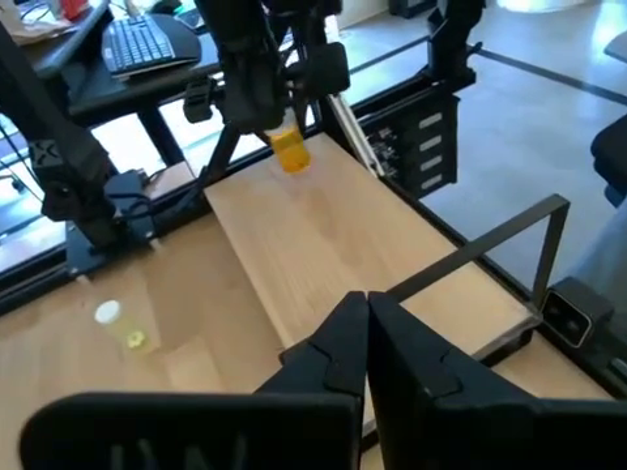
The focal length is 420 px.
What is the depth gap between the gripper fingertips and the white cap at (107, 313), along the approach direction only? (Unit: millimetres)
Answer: 294 mm
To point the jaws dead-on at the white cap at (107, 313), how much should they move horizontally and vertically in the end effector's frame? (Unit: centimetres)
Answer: left by 24.4 cm, then down by 17.1 cm
